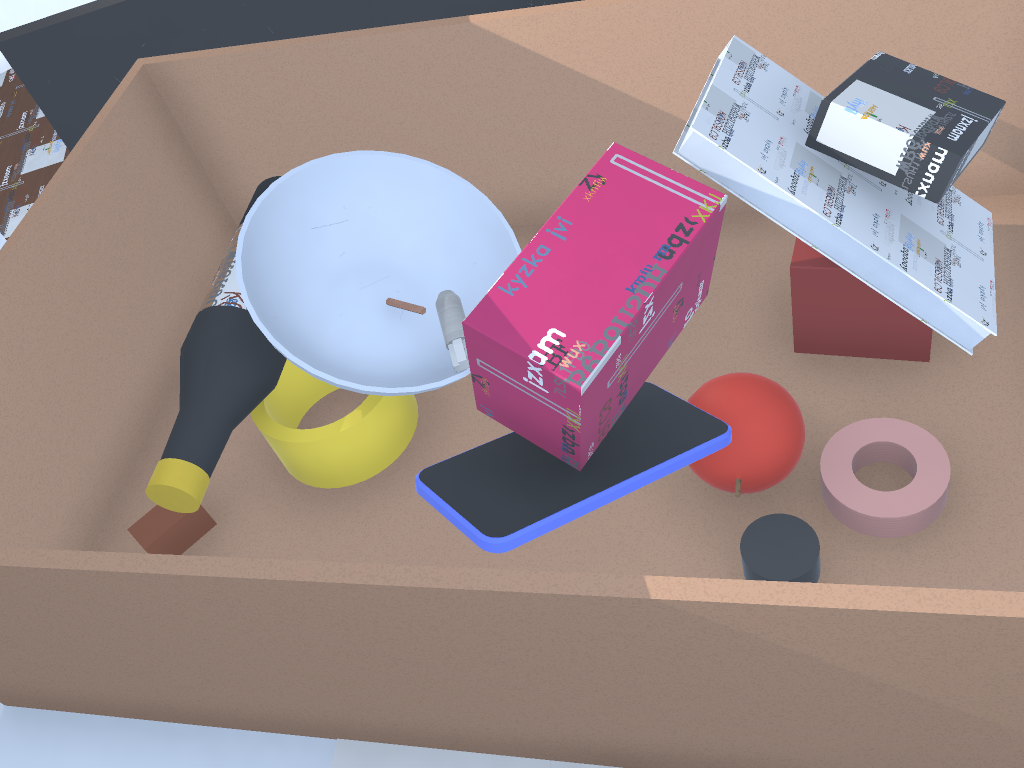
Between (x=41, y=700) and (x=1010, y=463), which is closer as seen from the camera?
(x=1010, y=463)

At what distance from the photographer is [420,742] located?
503 mm

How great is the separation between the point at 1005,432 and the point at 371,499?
0.362 metres

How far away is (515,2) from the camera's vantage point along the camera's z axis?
924 mm

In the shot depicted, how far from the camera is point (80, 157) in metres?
0.641

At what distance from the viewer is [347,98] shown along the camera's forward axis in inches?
27.24

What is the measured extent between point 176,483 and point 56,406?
12.9cm

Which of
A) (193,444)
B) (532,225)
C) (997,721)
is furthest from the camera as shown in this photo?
(532,225)

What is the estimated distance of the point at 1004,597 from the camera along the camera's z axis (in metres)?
0.314

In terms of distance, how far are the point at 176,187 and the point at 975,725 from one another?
614 millimetres

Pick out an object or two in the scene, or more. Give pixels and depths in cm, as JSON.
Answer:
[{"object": "cylinder", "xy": [780, 550], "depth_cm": 50.6}, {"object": "bowl", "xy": [365, 257], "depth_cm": 61.9}]

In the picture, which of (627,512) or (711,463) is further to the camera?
(627,512)

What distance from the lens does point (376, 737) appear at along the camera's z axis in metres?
0.509

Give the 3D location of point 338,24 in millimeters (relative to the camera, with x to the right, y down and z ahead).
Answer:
(-156, -324, 909)

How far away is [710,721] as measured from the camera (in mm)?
415

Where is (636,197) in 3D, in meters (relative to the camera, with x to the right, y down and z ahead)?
(0.056, -0.084, 0.453)

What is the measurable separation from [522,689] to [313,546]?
22.0 cm

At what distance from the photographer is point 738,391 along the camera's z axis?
520 millimetres
